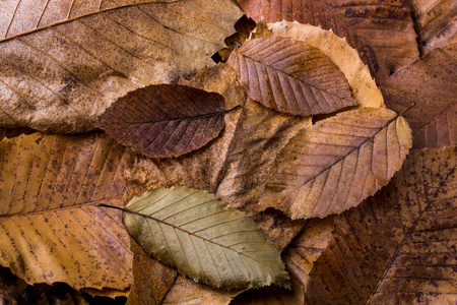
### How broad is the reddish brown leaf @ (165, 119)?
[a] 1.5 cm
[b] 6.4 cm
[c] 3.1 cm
[c]

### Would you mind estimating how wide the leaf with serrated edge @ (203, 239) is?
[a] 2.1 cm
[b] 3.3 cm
[b]

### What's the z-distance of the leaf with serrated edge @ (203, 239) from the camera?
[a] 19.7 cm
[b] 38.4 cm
[a]

